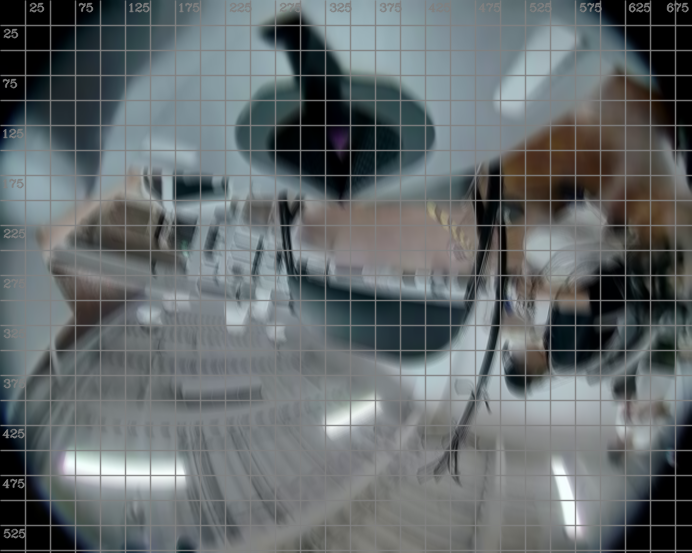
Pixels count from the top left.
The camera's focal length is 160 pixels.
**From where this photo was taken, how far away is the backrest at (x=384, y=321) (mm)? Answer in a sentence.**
That's 362 millimeters.

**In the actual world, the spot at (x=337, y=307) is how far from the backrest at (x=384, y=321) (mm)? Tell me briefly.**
Best guess: 117 millimeters.

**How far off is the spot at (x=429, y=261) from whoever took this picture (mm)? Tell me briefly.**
Estimated at 2035 millimeters.

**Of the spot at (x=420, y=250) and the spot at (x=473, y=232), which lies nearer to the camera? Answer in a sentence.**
The spot at (x=473, y=232) is closer.

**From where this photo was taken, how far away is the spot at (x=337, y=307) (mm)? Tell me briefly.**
Maybe 398 millimeters.

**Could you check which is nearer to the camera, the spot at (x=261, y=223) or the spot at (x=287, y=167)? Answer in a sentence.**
The spot at (x=287, y=167) sits closer.

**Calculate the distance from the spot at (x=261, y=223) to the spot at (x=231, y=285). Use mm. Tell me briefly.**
Close to 1031 millimeters.

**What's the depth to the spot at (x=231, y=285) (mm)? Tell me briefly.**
Depth: 1085 millimeters.

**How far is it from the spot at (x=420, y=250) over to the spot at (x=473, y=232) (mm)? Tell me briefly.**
689 millimeters or so.

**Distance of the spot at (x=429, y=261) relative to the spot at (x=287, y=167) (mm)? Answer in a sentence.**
They're about 2292 millimeters apart.

